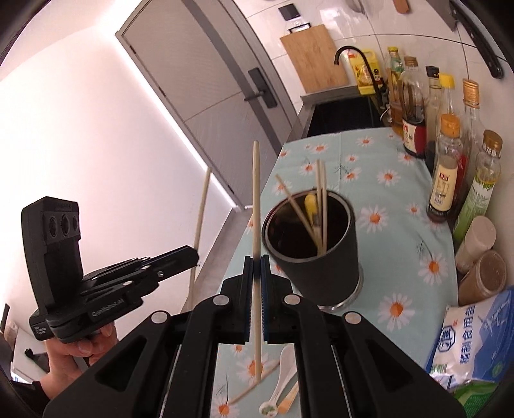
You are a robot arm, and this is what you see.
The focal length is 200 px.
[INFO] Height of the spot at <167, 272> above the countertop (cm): 22.9
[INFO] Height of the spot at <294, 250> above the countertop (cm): 9.8
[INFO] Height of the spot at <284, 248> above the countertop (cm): 11.7
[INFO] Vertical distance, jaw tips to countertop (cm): 21.6
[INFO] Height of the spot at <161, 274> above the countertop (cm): 23.3
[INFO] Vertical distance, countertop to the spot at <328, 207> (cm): 14.2
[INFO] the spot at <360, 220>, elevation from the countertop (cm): 0.0
